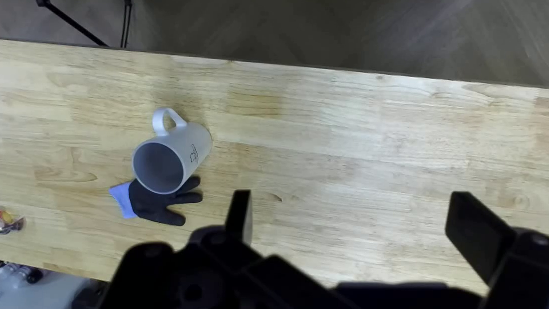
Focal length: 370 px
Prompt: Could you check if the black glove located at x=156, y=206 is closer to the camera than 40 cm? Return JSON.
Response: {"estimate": false}

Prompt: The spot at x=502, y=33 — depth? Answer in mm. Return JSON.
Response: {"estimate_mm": 1073}

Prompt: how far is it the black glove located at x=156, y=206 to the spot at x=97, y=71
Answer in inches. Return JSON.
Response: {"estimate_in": 10.4}

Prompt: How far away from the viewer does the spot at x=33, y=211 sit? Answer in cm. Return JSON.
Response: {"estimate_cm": 80.3}

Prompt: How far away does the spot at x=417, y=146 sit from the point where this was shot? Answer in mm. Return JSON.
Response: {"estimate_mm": 567}

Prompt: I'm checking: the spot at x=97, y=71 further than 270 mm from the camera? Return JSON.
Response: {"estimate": true}

